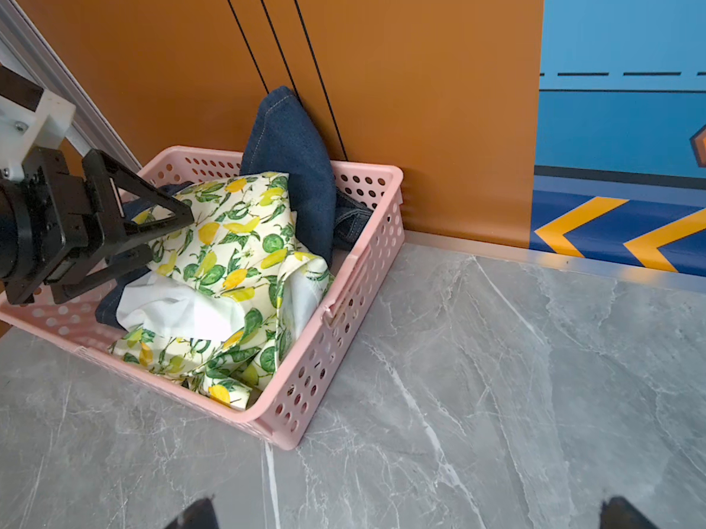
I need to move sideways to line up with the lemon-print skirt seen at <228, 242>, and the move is 151 mm left.
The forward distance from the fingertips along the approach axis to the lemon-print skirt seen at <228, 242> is 266 mm.
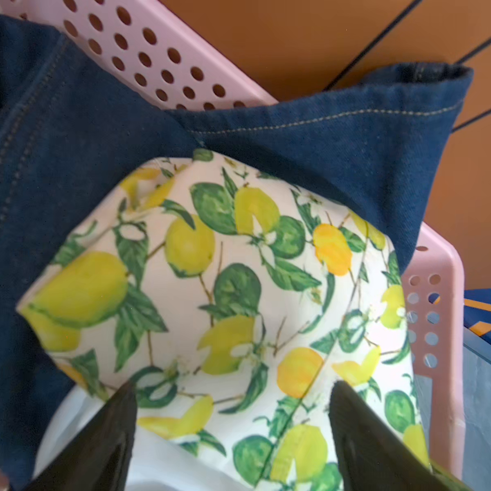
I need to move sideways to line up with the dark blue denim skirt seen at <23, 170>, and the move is 75 mm left.
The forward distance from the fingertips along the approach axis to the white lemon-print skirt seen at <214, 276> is 25 mm.
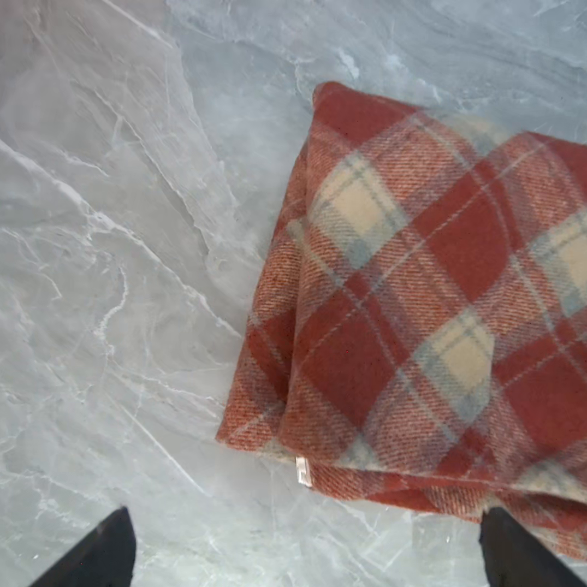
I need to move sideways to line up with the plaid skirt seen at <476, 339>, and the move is 93 mm right.
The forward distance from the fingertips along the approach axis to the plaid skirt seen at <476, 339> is 108 mm.
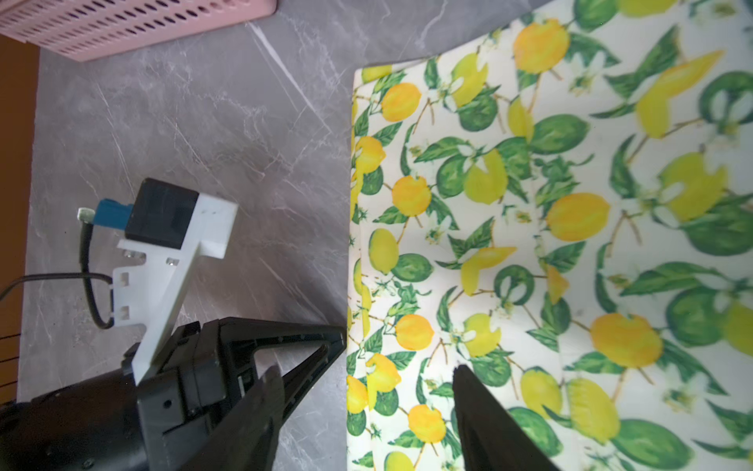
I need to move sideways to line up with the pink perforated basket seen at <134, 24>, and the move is 217 mm left.
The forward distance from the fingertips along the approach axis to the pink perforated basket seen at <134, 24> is 245 mm.
